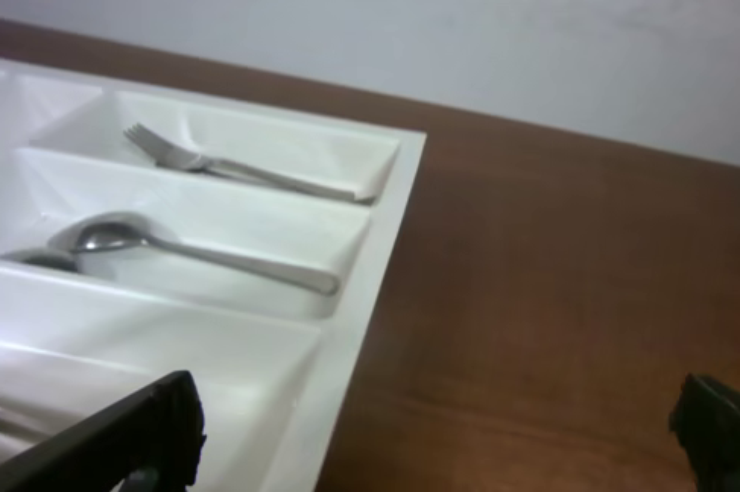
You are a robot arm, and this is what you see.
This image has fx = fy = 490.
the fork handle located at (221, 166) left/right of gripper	Left
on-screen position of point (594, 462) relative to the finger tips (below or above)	Below
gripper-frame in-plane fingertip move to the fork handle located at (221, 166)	Left 18.8 cm and down 6.4 cm
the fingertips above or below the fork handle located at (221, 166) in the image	Below
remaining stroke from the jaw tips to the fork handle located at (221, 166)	32.8 cm
